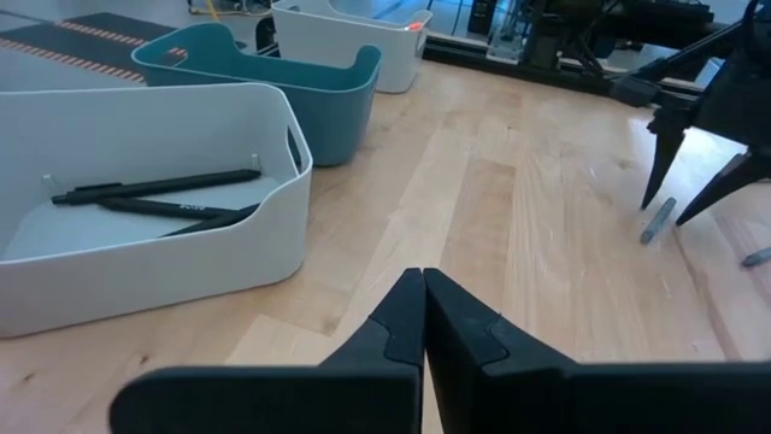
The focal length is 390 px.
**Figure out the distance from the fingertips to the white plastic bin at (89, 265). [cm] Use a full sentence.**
The straight-line distance between the gripper tips and the white plastic bin at (89, 265) is 17.1 centimeters.

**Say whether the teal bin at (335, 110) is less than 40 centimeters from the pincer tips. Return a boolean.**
true

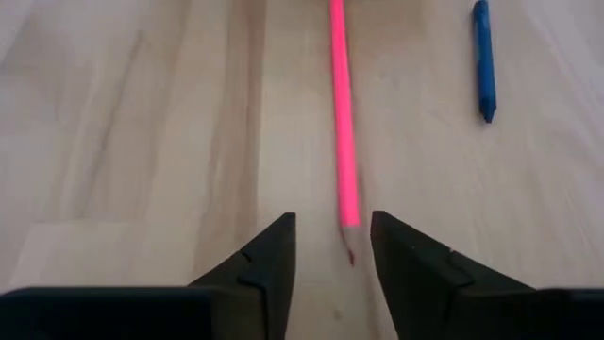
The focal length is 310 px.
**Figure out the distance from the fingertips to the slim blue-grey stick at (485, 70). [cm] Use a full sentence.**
The straight-line distance between the gripper tips and the slim blue-grey stick at (485, 70) is 12.5 centimeters.

